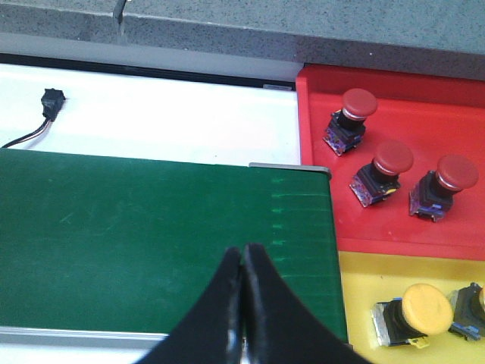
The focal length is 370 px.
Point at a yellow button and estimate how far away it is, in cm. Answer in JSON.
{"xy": [427, 309], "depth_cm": 28.3}
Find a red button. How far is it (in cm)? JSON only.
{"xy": [359, 101], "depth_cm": 39.4}
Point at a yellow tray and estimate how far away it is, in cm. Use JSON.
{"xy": [374, 278], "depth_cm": 37.1}
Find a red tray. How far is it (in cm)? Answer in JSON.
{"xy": [435, 114], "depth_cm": 50.1}
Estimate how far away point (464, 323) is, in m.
0.33
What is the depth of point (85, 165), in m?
0.33
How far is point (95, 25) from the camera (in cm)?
41.8
